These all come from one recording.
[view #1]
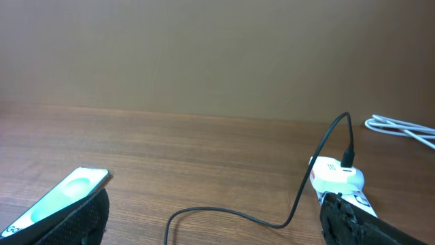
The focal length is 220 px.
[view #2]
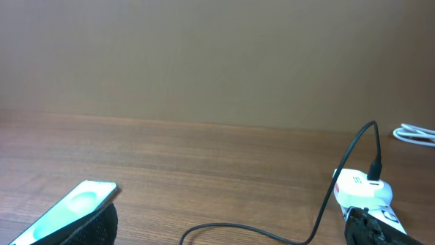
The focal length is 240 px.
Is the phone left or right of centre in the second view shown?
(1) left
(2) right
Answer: 1
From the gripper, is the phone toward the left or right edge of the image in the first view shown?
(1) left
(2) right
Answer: 1
